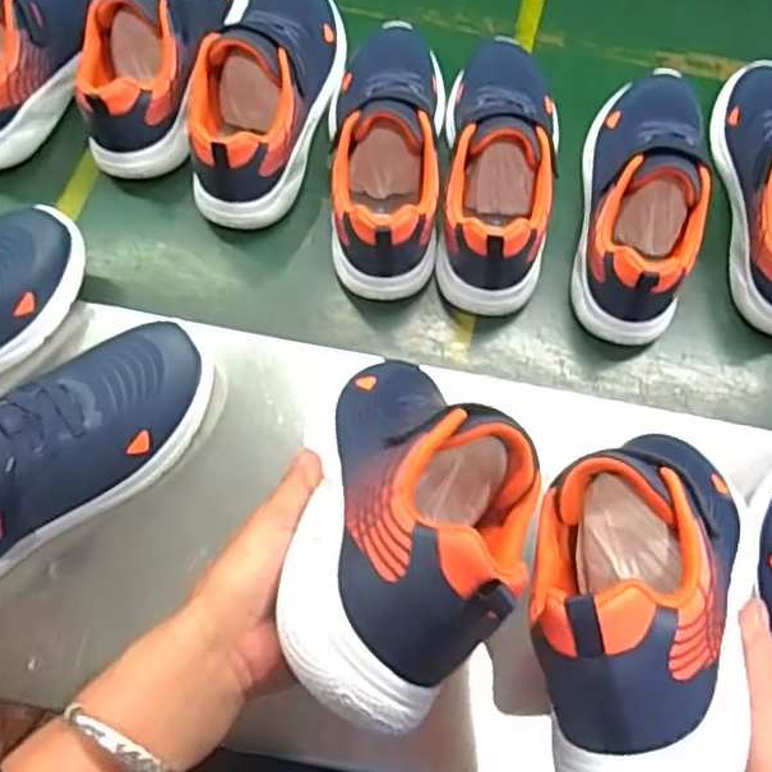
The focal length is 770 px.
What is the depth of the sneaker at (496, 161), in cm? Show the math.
Edge pixels: (508, 38), (489, 318)
Physical size parallel to the image plane ≈ 23.3 cm
Size in the image = √((508 − 489)² + (318 − 38)²) = 281 px
Depth = focal length × physical size / size in the image = 770 × 23.3 / 281 = 63.8 cm
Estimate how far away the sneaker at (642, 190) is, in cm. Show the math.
Edge pixels: (657, 68), (630, 346)
Physical size parallel to the image plane ≈ 22.9 cm
Size in the image = √((657 − 630)² + (346 − 68)²) = 279 px
Depth = focal length × physical size / size in the image = 770 × 22.9 / 279 = 63.2 cm
